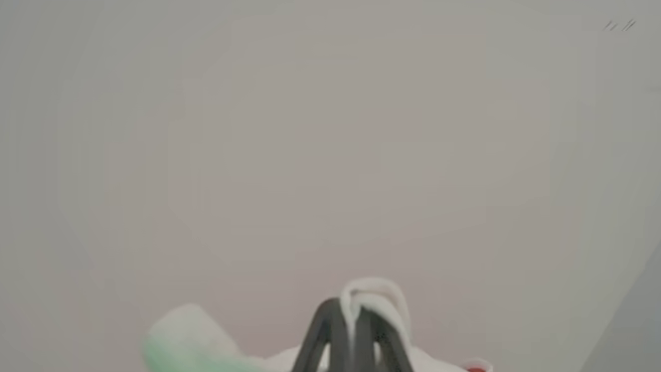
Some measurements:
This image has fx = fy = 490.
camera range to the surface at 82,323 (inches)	11.2
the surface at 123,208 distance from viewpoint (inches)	11.3
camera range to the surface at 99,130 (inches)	11.0
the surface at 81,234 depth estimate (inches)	10.9
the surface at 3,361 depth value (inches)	10.6
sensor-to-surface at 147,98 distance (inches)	11.5
